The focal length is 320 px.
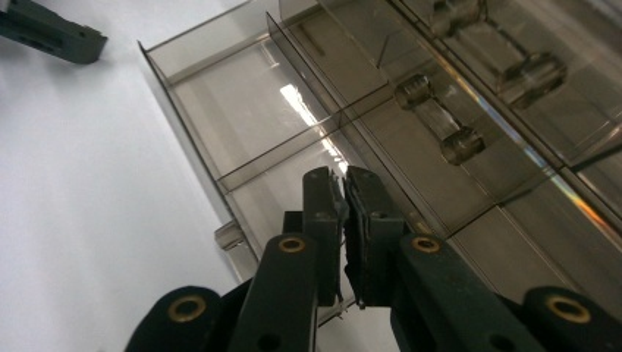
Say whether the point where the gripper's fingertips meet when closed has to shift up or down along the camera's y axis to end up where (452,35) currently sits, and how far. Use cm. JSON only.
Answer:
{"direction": "up", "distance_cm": 4.4}

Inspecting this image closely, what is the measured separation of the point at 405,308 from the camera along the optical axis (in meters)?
0.07

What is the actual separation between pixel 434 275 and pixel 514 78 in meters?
0.05

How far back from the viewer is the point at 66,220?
15.0 cm

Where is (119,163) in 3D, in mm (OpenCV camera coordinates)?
(-96, -7, 160)

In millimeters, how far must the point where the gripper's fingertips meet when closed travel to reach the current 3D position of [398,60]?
58

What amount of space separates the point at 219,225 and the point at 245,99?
0.228 ft

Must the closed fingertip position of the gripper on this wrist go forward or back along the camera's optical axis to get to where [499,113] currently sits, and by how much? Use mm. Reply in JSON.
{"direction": "back", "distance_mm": 20}

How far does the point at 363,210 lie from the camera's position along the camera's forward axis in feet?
0.26

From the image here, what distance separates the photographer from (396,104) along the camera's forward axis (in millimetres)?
169

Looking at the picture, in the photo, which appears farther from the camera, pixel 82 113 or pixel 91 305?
pixel 82 113

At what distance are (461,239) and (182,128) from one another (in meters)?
0.15

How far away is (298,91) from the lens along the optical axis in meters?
0.17

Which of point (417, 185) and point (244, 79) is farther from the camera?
point (244, 79)

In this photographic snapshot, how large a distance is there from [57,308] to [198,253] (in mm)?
63

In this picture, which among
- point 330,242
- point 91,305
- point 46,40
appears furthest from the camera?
point 46,40

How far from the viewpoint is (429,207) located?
0.15 m

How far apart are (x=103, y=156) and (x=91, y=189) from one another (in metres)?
0.02

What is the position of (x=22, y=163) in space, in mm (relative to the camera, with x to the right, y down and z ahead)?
(-146, -7, 160)

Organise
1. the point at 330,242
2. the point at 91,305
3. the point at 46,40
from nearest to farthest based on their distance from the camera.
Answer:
the point at 330,242, the point at 91,305, the point at 46,40

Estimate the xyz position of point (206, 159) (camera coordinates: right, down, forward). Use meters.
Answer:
(-0.051, -0.009, 0.158)

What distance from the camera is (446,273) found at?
0.06 meters

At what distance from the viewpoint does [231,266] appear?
143 millimetres

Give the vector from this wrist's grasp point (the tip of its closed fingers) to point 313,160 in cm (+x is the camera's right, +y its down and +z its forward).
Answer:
(-0.7, -1.6, 4.8)

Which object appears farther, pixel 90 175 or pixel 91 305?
pixel 90 175

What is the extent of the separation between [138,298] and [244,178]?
2.73 inches

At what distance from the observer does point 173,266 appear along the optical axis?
143mm
